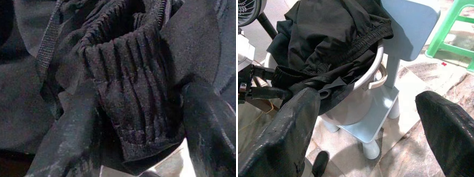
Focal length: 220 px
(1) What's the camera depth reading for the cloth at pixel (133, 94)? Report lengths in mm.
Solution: 76 mm
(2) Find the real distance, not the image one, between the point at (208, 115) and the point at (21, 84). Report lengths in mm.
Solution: 102 mm
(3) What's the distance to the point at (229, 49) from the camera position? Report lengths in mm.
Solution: 99 mm
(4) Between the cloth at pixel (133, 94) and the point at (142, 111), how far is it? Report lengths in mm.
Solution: 7 mm
